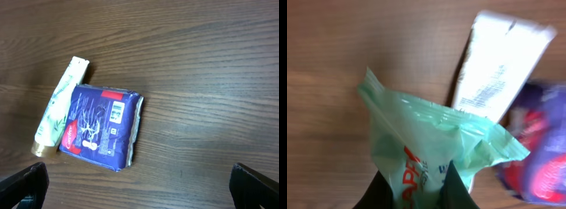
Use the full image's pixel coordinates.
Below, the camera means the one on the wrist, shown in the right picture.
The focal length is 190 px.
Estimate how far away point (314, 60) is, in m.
0.210
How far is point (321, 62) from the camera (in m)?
0.211
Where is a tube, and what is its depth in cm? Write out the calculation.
Position in the image: (504, 64)
Opposite edges: (464, 56), (528, 76)
Size in pixels = √((528 - 464)² + (76 - 56)²) = 67 px
Actual size ≈ 7.1 cm
Distance from the camera = focal length · actual size / size in pixels = 190 · 7.1 / 67 = 20.1 cm
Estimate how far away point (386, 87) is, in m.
0.222
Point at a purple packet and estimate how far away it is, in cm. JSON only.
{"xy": [556, 145], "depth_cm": 18.4}
